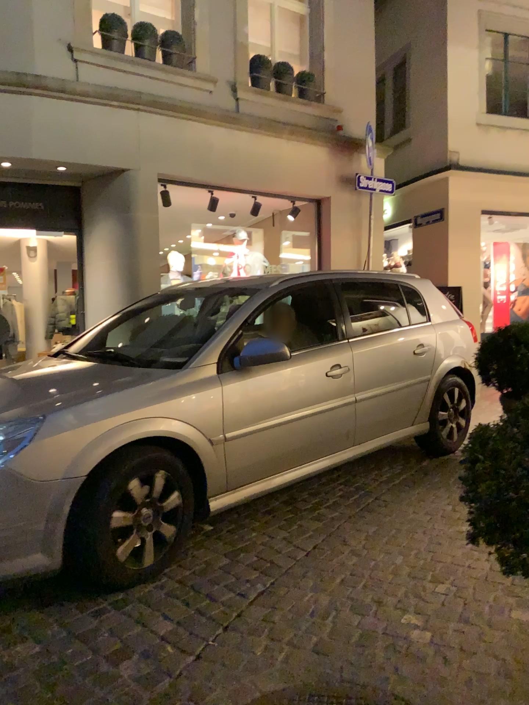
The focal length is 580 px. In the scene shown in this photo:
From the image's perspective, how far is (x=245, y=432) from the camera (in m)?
3.06

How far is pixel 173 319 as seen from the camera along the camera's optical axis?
3508 mm

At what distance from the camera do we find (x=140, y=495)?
2.62 meters

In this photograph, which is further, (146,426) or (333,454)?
(333,454)

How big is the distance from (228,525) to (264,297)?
1.29 m

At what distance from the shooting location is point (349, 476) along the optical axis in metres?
4.04

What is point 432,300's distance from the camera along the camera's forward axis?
4.87m

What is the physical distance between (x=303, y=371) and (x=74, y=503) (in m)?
1.45

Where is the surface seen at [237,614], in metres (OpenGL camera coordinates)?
(-0.11, -1.08, -2.34)

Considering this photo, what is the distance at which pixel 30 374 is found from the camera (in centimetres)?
294

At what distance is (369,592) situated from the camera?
8.15 ft

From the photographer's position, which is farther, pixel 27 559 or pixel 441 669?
pixel 27 559

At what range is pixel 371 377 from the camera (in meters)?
3.82

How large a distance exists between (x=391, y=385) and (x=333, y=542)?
130 cm

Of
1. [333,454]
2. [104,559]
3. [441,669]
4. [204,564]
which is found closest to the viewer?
[441,669]

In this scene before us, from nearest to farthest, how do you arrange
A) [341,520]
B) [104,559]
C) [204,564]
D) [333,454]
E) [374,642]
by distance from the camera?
[374,642] → [104,559] → [204,564] → [341,520] → [333,454]

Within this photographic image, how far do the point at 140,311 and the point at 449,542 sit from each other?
2.36 metres

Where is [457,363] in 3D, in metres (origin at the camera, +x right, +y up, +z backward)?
(1.47, -0.14, -4.42)

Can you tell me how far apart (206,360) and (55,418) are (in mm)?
817

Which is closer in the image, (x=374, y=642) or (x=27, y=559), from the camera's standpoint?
(x=374, y=642)

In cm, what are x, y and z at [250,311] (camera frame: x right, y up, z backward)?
(-7, 19, -324)

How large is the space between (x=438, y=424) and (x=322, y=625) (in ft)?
8.38

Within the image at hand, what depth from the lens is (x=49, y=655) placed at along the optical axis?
2.12 m
